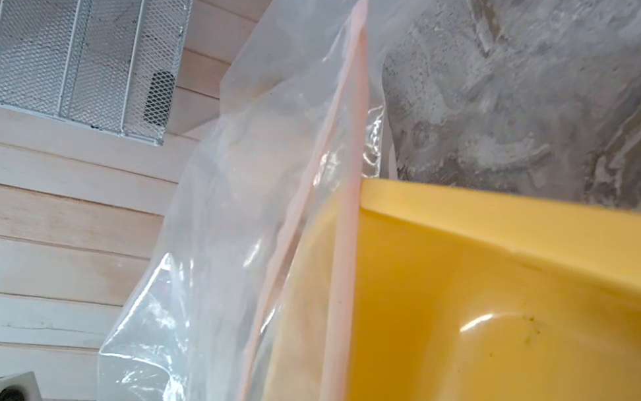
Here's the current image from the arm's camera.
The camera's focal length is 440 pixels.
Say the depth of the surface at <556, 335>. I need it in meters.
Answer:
0.128 m.
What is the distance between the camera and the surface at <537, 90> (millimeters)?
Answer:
161 mm.
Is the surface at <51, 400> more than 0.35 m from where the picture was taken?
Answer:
Yep.
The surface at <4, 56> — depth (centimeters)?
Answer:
56.4 cm.
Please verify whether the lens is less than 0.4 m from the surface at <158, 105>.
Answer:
Nope.
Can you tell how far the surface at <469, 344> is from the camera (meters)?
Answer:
0.160 m.
